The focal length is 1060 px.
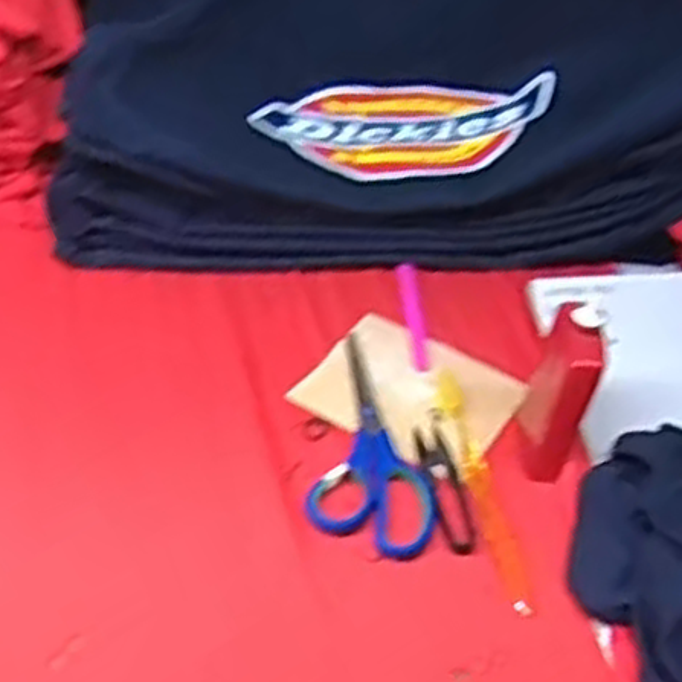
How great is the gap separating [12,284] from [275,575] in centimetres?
29.5

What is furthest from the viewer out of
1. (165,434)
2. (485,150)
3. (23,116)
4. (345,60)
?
(345,60)

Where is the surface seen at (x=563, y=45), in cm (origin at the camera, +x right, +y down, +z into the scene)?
(16.9, -22.5, 86.6)

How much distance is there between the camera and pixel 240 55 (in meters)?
0.846

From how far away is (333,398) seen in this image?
0.694 metres

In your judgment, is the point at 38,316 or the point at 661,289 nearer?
the point at 38,316

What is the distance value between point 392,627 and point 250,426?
16.2cm

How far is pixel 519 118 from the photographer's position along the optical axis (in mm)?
839

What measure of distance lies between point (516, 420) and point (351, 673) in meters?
0.209

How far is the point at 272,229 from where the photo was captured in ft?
2.554

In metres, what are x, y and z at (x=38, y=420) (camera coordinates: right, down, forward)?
(-0.187, 0.048, 0.642)

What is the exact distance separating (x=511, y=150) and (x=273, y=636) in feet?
1.372

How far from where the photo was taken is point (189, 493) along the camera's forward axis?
2.040ft

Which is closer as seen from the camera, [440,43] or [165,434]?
[165,434]

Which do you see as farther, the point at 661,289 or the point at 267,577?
the point at 661,289

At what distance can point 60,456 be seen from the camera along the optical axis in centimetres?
62.4

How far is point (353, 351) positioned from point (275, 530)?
0.529 ft

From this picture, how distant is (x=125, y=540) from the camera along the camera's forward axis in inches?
23.35

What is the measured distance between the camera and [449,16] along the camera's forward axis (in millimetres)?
938

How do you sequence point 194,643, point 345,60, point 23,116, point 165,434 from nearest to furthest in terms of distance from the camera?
point 194,643 < point 165,434 < point 23,116 < point 345,60

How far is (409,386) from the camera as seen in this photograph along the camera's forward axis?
2.336ft

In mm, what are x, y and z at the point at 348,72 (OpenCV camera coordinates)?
(4, -218, 901)

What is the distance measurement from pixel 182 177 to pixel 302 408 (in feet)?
0.638
